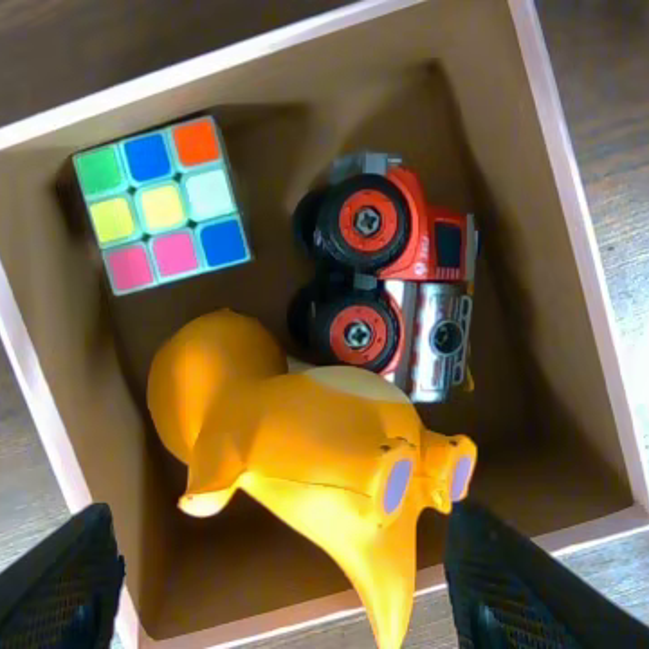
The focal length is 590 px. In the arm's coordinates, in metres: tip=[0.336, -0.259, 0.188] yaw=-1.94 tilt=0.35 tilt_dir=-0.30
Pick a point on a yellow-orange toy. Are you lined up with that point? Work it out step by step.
Yellow-orange toy: at (312, 438)
Spot straight below the gripper: (295, 383)
Offset right in the picture ~ 0.006 m
Offset up in the picture ~ -0.017 m
Picture right, in the arm's axes = (cos(yaw), sin(yaw)) = (cos(-1.94), sin(-1.94)) = (-0.361, -0.933)
Picture up, in the arm's axes = (-sin(yaw), cos(yaw)) = (0.933, -0.361)
Move = offset right * picture right + offset up * picture up = 0.006 * (-0.361, -0.933) + (-0.017) * (0.933, -0.361) = (-0.018, 0.001) m
Target = tip + move = (0.336, -0.259) + (-0.018, 0.001) = (0.318, -0.258) m
Length of the move = sqrt((-0.018)**2 + 0.001**2) = 0.018 m
Lined up (within 0.02 m)? 0.018 < 0.02, so yes
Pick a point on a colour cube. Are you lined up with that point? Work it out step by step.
Colour cube: at (155, 190)
Spot straight below the gripper: (295, 383)
Offset right in the picture ~ -0.054 m
Offset up in the picture ~ 0.071 m
Picture right, in the arm's axes = (cos(yaw), sin(yaw)) = (cos(-1.94), sin(-1.94)) = (-0.361, -0.933)
Picture up, in the arm's axes = (-sin(yaw), cos(yaw)) = (0.933, -0.361)
Move = offset right * picture right + offset up * picture up = -0.054 * (-0.361, -0.933) + 0.071 * (0.933, -0.361) = (0.086, 0.025) m
Target = tip + move = (0.336, -0.259) + (0.086, 0.025) = (0.422, -0.234) m
Length of the move = sqrt(0.086**2 + 0.025**2) = 0.090 m
Lined up (within 0.02 m)? 0.090 >= 0.02, so no
